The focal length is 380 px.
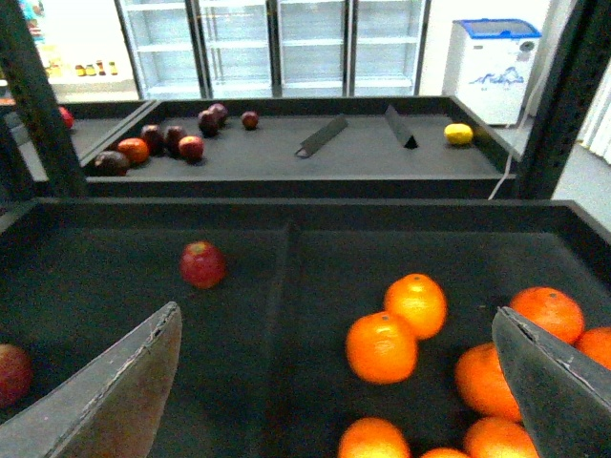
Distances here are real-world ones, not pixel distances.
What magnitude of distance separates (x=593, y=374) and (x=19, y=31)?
3.176 ft

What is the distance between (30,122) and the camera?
2.626ft

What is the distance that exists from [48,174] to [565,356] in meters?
1.04

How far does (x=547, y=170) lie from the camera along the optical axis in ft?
2.58

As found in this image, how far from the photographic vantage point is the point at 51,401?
0.211 feet

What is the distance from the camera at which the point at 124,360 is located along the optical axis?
7.4 cm

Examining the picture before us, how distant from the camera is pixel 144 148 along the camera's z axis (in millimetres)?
1173

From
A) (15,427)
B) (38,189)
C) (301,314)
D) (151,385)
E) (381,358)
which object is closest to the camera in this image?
(15,427)

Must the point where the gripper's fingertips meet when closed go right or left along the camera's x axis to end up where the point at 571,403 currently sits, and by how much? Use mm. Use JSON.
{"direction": "right", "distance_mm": 44}

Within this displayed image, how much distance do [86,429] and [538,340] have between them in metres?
0.09

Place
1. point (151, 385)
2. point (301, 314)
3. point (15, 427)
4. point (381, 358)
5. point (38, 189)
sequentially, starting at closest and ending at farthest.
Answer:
1. point (15, 427)
2. point (151, 385)
3. point (381, 358)
4. point (301, 314)
5. point (38, 189)

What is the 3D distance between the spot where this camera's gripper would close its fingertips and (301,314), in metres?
0.56

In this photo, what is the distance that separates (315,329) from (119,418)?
0.56 m

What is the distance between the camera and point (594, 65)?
67.0 cm

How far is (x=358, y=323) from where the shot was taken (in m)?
0.51

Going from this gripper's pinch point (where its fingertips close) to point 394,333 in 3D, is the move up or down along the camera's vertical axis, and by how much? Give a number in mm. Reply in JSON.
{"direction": "down", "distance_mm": 104}

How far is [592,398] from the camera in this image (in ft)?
0.23

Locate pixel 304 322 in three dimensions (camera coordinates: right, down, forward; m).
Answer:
(-0.003, 0.148, 0.634)

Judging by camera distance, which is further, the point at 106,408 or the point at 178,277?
the point at 178,277

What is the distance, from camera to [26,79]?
745 millimetres

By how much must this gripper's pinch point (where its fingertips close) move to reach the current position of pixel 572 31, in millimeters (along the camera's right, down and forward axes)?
(457, -377, 558)

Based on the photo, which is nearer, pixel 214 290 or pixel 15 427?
pixel 15 427

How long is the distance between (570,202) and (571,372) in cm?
89.7

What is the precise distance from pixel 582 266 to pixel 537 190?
0.621 feet

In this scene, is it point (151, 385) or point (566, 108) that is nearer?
point (151, 385)

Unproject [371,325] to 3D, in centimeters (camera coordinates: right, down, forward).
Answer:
(8.6, 12.0, 49.4)

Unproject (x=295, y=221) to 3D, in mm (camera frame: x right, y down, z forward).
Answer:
(-23, -26, 839)
